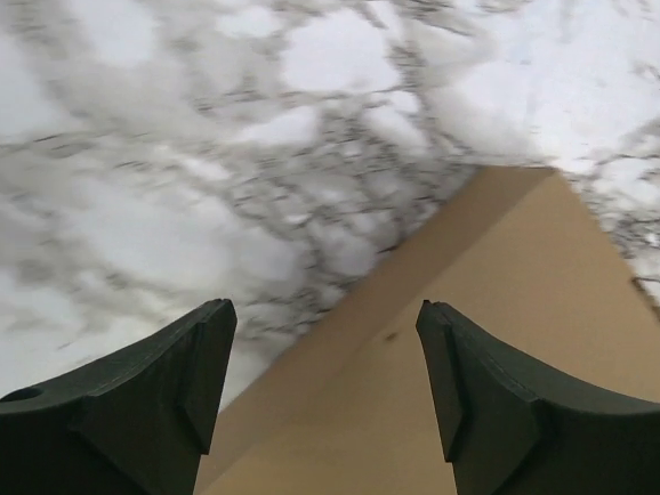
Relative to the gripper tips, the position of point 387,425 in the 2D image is lower.
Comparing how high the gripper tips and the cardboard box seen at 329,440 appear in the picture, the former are higher.
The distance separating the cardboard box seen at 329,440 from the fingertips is 7 cm.
